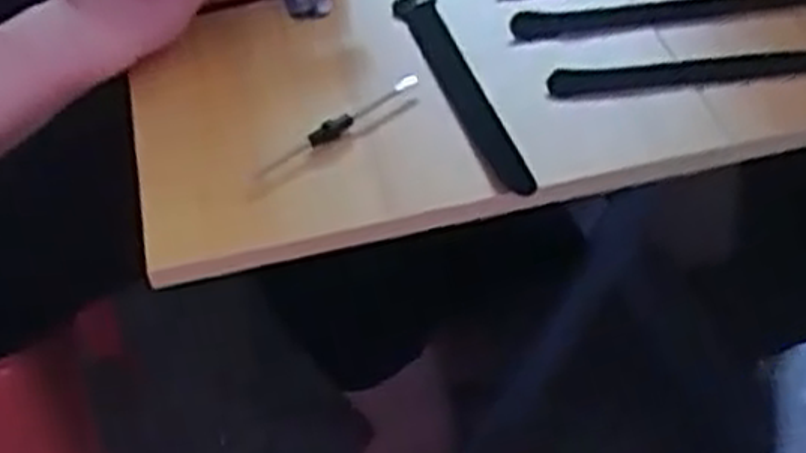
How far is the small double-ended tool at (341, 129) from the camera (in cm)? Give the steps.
Edges: (266, 168), (419, 84)
True size parallel to the image plane ~ 9.0 cm
Size in the image = sqrt((419 - 266)**2 + (168 - 84)**2) = 175 px
Focal length ~ 1090 px
Depth = focal length * true size / size in the image = 1090 * 9.0 / 175 = 56.1 cm
